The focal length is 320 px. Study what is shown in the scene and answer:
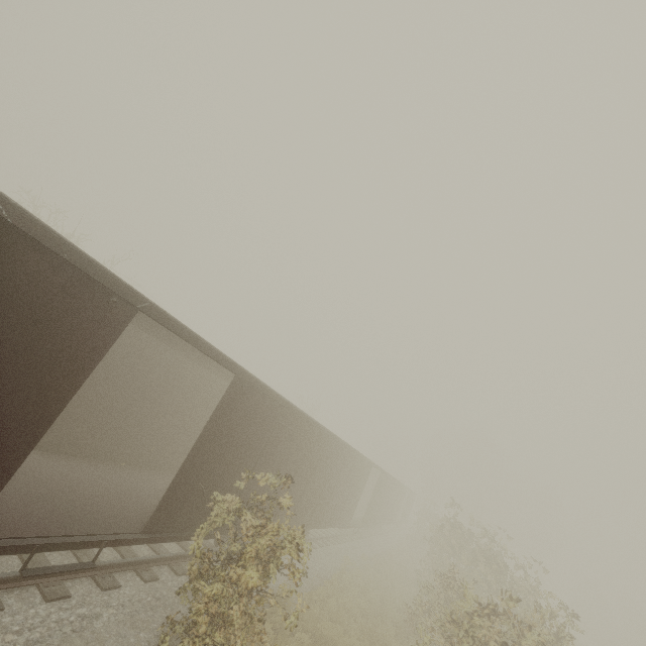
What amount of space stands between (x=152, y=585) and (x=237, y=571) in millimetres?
3381

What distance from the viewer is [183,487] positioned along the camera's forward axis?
21.9ft

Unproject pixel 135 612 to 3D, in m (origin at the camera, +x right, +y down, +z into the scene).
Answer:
(-3.62, 5.59, 6.24)

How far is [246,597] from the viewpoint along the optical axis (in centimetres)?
569

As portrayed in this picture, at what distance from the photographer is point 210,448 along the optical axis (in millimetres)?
7074

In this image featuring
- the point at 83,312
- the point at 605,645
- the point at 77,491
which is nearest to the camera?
the point at 83,312

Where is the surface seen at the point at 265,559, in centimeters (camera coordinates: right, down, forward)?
(-102, 423, 578)

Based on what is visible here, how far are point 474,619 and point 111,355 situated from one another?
35.4ft

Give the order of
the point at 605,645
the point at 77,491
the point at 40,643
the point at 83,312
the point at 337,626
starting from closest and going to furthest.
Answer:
the point at 83,312 → the point at 40,643 → the point at 77,491 → the point at 337,626 → the point at 605,645

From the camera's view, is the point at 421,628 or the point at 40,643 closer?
the point at 40,643

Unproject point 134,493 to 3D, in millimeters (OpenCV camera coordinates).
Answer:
(-4489, 4056, 7703)

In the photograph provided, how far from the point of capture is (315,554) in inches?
582

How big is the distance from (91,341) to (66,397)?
0.81 meters

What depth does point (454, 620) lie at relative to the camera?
24.8 feet

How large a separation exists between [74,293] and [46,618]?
17.1 ft

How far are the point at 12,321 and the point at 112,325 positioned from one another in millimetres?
1093

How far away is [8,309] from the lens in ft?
12.1

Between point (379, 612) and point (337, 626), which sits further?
point (379, 612)

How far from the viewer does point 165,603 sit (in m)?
6.89

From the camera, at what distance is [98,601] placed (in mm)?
5871

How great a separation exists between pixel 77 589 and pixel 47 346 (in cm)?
496

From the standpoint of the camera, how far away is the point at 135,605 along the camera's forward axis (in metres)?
6.34

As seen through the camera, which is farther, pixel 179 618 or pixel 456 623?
pixel 456 623
